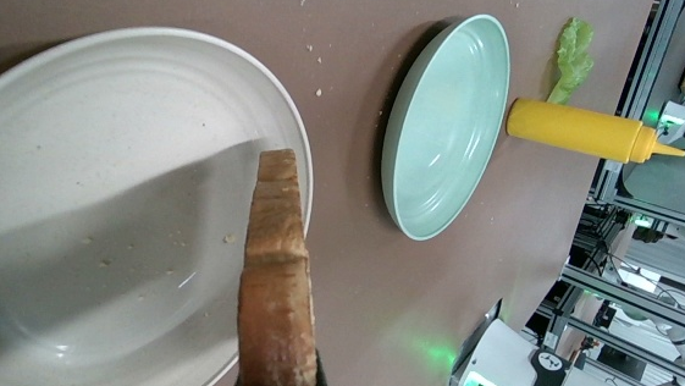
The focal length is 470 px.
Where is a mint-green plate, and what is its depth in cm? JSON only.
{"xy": [446, 127], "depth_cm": 44.7}
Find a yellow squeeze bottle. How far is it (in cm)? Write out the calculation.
Position in the image: (574, 127)
Endpoints: (592, 155), (600, 113)
Size in pixels = sqrt((600 - 592)^2 + (155 - 113)^2) = 43 px
Real size: about 4.9 cm
Distance = focal length * real size / size in pixels = 470 * 4.9 / 43 = 53.6 cm
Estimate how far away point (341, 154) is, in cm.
34.2
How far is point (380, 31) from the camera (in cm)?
32.7
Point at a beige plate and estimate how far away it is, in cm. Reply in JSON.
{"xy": [66, 202], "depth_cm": 19.9}
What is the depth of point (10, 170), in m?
0.18
